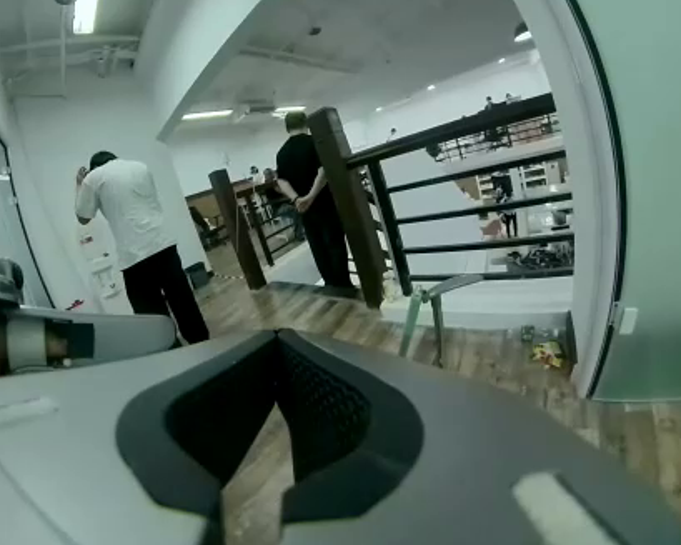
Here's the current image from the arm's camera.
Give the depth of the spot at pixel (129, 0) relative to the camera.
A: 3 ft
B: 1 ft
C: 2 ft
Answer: A: 3 ft
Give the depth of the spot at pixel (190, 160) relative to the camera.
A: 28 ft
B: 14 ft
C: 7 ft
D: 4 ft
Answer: B: 14 ft
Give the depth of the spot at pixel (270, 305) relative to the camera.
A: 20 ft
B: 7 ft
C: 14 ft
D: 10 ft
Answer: B: 7 ft
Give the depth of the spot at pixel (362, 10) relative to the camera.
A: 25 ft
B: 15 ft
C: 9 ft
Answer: C: 9 ft
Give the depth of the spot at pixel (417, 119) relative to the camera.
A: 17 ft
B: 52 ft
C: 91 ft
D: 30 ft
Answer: A: 17 ft
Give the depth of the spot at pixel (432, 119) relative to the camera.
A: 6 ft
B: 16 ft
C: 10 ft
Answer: B: 16 ft
